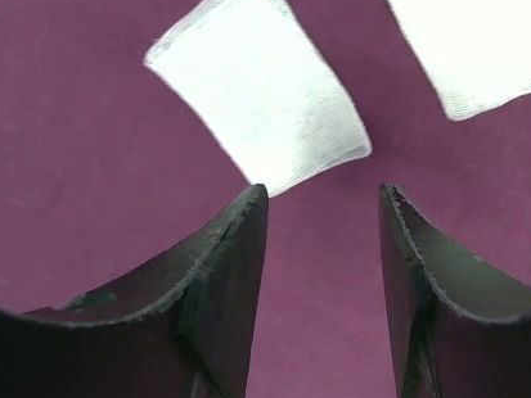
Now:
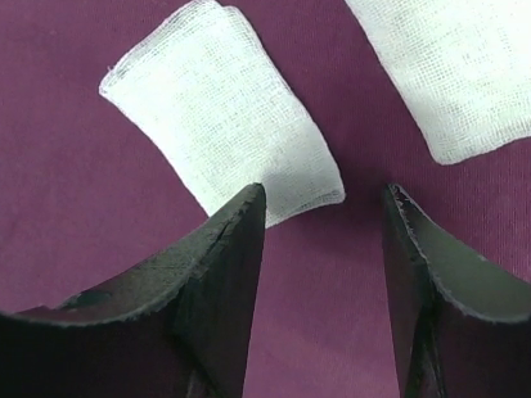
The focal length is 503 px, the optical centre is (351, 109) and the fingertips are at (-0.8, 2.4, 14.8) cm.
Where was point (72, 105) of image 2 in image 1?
[116, 77]
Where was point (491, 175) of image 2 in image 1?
[498, 128]
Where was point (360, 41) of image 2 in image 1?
[385, 13]
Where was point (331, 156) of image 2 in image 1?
[357, 115]
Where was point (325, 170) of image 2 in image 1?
[352, 128]
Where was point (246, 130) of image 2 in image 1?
[280, 94]
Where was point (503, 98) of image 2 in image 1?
[509, 61]
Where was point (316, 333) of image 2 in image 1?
[342, 276]
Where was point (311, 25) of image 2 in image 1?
out of view
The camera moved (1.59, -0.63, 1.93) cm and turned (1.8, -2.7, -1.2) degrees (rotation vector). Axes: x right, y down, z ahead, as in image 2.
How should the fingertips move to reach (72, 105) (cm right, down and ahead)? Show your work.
Match in image 1: (116, 77)
Lens distortion: small
With the camera's turn undone = (116, 77) rotated by (-1.8, 2.7, 1.2) degrees = (145, 89)
Shift in x = 145 - 72 = 73 px
Pixels from centre = 145 - 351 = -206 px
Depth = (focal length * move right - pixels from centre * move ahead) / shift = (503 * 1.59 - (-206) * 1.93) / 73 = (799.77 - (-397.58)) / 73 = 1197.35 / 73 = 16.4 cm
Right of the camera = (x - centre x) * depth / focal length = (72 - 351) * 16.4 / 503 = -9.1 cm
Down from the camera = (y - centre y) * depth / focal length = (105 - 109) * 16.4 / 503 = -0.1 cm
Offset = (right, down, depth) - fingertips = (-9.1, -0.1, 16.4) - (-0.8, 2.4, 14.8) = (-8.3, -2.5, 1.6) cm
Is that point where the fingertips would close? no
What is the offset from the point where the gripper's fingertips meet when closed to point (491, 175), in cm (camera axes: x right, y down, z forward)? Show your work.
Match in image 1: (498, 128)
Lens distortion: small
With the camera's turn undone = (498, 128) rotated by (-1.8, 2.7, 1.2) degrees = (524, 148)
Shift in x = 524 - 491 = 33 px
Pixels from centre = 524 - 351 = 173 px
Depth = (focal length * move right - pixels from centre * move ahead) / shift = (503 * 1.59 - 173 * 1.93) / 33 = (799.77 - 333.89) / 33 = 465.88 / 33 = 14.1 cm
Right of the camera = (x - centre x) * depth / focal length = (491 - 351) * 14.1 / 503 = 3.9 cm
Down from the camera = (y - centre y) * depth / focal length = (175 - 109) * 14.1 / 503 = 1.9 cm
Offset = (right, down, depth) - fingertips = (3.9, 1.9, 14.1) - (-0.8, 2.4, 14.8) = (4.7, -0.5, -0.7) cm
Is that point where the fingertips would close? maybe
